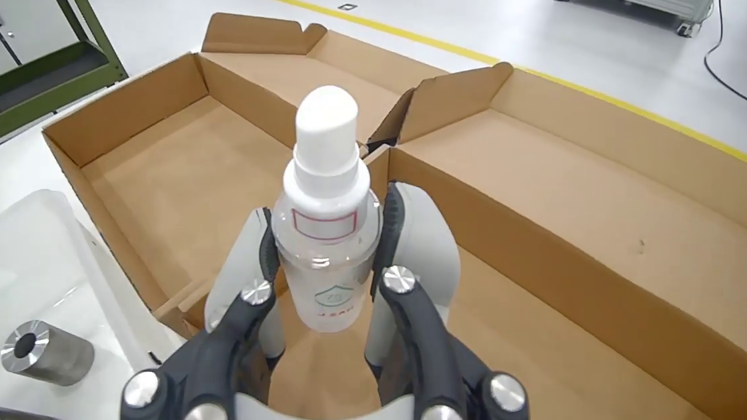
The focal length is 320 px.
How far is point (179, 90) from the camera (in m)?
0.439
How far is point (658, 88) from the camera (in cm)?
130.0
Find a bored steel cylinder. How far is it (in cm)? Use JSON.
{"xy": [46, 352], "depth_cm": 21.3}
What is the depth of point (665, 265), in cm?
19.9
